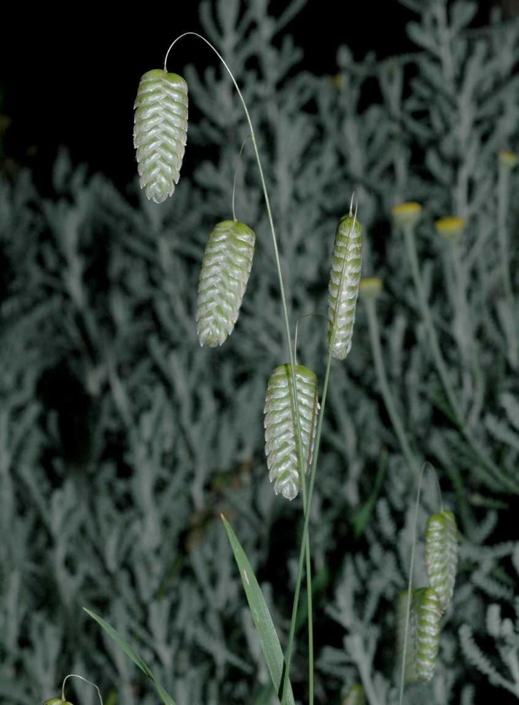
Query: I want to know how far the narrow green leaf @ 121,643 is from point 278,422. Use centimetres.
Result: 3.9 cm
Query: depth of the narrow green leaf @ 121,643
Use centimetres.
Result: 17.5 cm
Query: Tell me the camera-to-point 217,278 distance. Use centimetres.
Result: 18.1 cm
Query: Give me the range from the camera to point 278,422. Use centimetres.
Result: 18.4 cm
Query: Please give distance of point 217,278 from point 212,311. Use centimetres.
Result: 0.5 cm
